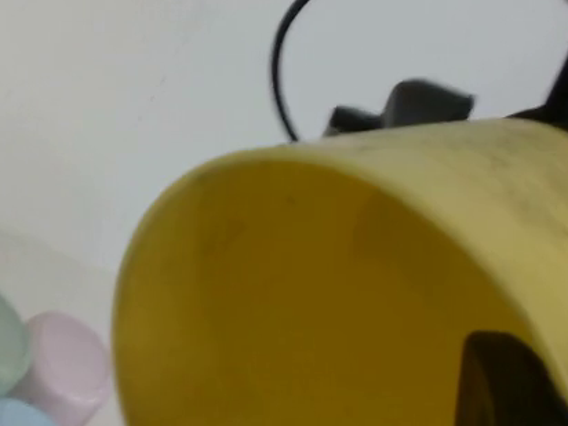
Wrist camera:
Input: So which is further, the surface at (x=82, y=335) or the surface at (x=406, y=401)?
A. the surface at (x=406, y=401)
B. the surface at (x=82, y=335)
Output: B
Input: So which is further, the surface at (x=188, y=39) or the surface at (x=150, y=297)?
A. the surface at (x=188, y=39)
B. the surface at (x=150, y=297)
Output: A
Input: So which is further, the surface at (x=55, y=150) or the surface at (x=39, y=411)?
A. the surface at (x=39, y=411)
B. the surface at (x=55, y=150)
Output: B
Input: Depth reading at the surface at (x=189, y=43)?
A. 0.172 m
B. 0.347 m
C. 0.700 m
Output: C
